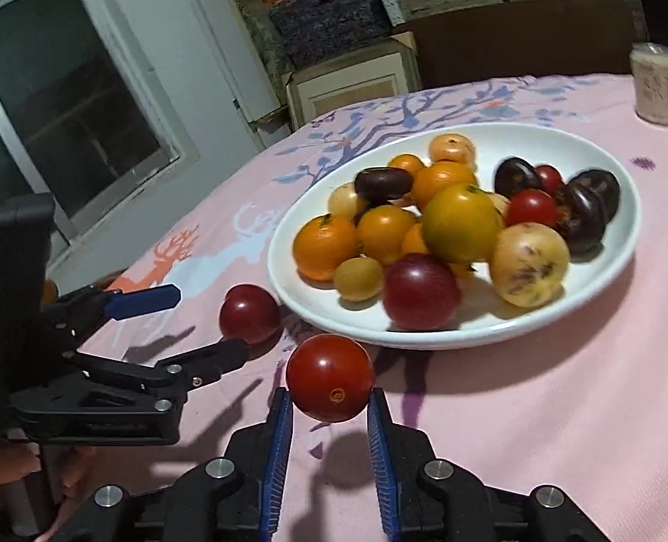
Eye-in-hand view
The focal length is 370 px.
Which is at less depth: the small tomato near (329, 376) or the plate near (624, 233)? Reply in plain English.
Answer:
I'd say the small tomato.
Which is at less depth: the desk near (630, 407) or the point at (276, 345)? Reply in plain English.
Answer:
I'd say the desk near (630, 407).
Which is at less depth: the point at (401, 69) or the point at (262, 213)? Reply in plain English.
Answer:
I'd say the point at (262, 213).
